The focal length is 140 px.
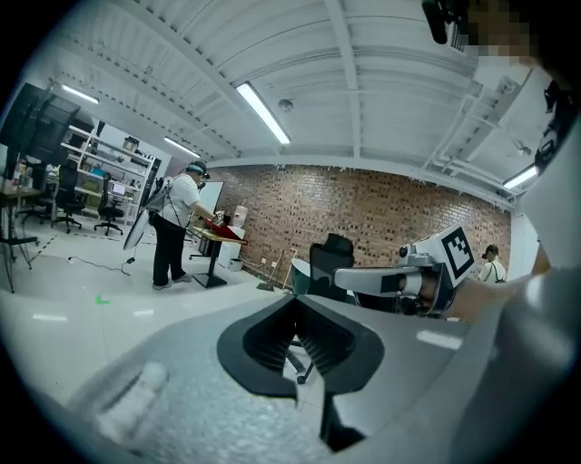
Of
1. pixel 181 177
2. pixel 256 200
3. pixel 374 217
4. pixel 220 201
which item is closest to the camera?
pixel 181 177

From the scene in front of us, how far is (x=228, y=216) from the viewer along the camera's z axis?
3127mm

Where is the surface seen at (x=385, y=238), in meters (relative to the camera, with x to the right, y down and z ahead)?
(1.396, 0.157, 1.803)

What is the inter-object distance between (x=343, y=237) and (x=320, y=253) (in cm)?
27.3

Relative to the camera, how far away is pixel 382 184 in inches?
75.39

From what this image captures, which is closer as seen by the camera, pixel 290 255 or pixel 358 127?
pixel 358 127

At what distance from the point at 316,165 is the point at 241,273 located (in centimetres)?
251.1

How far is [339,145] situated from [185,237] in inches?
170.03

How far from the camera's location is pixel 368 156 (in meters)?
2.095

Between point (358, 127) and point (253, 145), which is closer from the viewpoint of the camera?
point (358, 127)

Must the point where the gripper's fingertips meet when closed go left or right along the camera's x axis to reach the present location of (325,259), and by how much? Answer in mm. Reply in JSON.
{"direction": "right", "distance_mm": 295}

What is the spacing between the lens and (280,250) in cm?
245.8

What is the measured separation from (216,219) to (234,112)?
2.055m

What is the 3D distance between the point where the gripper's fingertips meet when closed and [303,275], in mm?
1518

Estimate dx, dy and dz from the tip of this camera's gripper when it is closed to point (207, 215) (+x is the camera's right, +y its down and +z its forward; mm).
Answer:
(-905, -194, 1224)

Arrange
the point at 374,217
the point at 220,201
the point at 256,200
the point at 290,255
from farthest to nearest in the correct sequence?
the point at 220,201 > the point at 256,200 > the point at 290,255 > the point at 374,217

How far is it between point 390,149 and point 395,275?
272.8 centimetres

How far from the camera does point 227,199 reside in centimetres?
324.4

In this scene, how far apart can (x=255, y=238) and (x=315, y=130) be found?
2306 mm

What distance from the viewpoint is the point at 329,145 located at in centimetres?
232.2

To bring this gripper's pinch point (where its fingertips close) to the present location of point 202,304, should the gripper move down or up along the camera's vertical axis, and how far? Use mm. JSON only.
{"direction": "down", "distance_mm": 770}

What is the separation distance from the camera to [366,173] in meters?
2.044

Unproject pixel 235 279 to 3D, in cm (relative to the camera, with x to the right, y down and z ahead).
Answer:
(-93.9, 86.9, 214.2)

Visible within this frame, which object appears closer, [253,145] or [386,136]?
[386,136]

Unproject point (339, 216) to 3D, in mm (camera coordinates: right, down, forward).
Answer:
(771, -197, 2139)

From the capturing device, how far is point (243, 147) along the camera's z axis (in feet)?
10.240

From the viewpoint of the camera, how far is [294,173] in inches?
101.85
